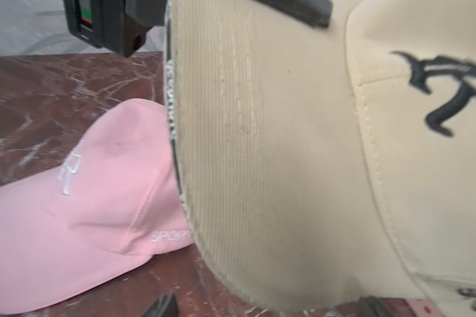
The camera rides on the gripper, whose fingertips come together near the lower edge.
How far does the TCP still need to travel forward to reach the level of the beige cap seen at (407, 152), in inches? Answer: approx. 1.4 inches
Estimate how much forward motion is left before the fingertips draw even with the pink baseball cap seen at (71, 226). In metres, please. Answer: approx. 0.132 metres
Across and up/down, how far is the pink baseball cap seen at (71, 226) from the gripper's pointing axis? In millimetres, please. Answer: 190 millimetres left and 78 millimetres down
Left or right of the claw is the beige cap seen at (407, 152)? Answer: right
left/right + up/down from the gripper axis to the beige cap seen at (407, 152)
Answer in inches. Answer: 2.3 inches right and 1.6 inches up
